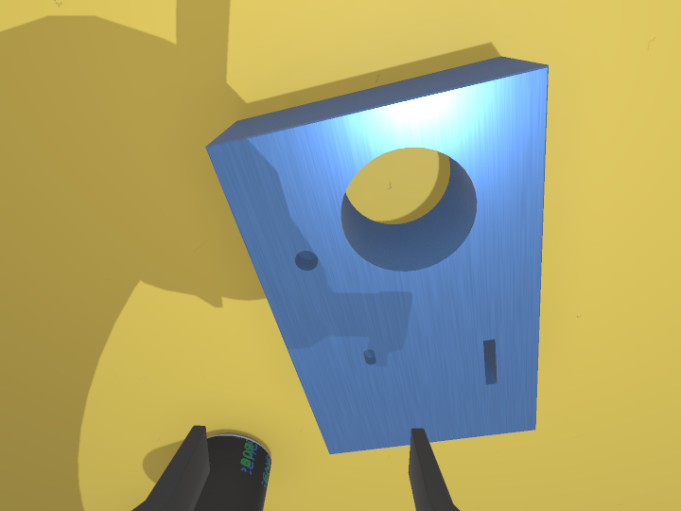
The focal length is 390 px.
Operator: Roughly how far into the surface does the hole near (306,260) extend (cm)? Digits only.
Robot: 0.8
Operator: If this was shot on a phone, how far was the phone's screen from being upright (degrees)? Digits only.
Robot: 60
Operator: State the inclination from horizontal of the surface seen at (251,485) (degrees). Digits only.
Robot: 90
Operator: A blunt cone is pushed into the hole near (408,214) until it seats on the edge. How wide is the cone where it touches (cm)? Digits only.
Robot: 4.6
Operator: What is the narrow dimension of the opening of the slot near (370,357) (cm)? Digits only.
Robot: 0.5
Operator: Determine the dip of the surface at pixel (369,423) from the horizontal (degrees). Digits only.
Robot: 0
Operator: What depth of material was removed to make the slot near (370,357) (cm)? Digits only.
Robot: 0.4
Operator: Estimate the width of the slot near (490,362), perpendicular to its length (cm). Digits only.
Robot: 0.5
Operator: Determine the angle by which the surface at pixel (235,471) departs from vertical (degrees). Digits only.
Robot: 0
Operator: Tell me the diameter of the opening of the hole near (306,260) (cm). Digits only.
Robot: 0.9
